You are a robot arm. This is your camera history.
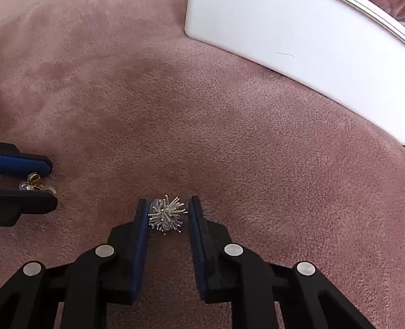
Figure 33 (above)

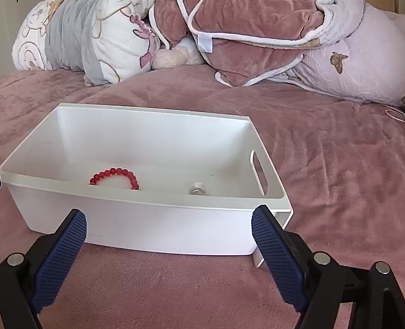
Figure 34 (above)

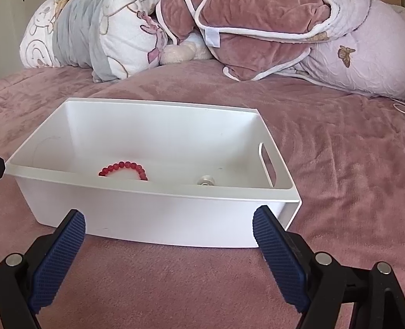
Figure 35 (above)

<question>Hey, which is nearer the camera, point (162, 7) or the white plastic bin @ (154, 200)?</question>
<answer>the white plastic bin @ (154, 200)</answer>
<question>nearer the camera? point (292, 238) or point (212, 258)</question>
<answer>point (292, 238)</answer>
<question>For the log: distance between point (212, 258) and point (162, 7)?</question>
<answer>30.3 inches</answer>
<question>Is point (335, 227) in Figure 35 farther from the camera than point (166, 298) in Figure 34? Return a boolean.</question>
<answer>true</answer>
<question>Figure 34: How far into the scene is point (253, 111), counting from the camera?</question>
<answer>21.4 inches</answer>
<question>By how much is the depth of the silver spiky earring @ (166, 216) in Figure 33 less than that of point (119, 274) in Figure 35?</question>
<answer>4.0 inches</answer>
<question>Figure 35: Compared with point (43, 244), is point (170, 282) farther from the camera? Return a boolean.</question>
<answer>true</answer>
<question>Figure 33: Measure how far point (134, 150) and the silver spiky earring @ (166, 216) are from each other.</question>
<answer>2.0 inches</answer>
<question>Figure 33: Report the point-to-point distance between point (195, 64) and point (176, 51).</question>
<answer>0.9 inches</answer>
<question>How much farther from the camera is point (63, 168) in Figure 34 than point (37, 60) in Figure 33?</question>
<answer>6.5 inches</answer>
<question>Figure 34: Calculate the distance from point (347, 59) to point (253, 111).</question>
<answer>14.1 inches</answer>
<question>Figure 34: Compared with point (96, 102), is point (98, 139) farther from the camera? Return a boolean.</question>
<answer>false</answer>
